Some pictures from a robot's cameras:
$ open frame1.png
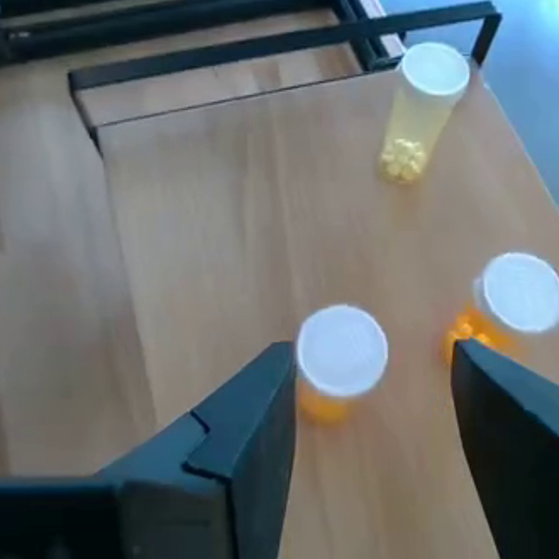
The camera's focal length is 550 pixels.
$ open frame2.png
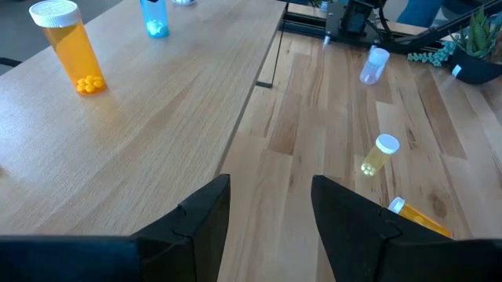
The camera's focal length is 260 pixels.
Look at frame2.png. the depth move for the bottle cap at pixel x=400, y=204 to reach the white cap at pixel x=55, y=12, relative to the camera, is closer
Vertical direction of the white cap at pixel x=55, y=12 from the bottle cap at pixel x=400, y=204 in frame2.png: up
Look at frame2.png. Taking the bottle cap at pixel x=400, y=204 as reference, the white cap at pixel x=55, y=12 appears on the left side in the photo.
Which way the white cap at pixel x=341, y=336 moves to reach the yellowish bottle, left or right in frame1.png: right.
